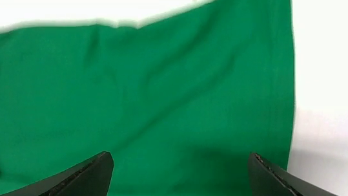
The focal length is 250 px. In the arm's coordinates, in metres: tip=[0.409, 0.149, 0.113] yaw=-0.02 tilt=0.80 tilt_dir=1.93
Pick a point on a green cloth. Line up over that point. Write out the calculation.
Green cloth: pixel (176, 120)
Spot straight below the gripper: (219, 133)
Offset right in the image ≈ -0.044 m
Offset up in the image ≈ 0.011 m
Image right, in the arm's axes = (cos(yaw), sin(yaw)) = (cos(-0.02), sin(-0.02)) = (1.000, -0.020)
Image up, in the arm's axes = (-sin(yaw), cos(yaw)) = (0.020, 1.000)
Move = offset right × image right + offset up × image up = -0.044 × (1.000, -0.020) + 0.011 × (0.020, 1.000) = (-0.044, 0.012) m
Goal = tip + move = (0.409, 0.149) + (-0.044, 0.012) = (0.365, 0.161) m
Distance to move = √((-0.044)² + 0.012²) = 0.046 m
Lined up already (within 0.02 m)? 0.046 ≥ 0.02, so no
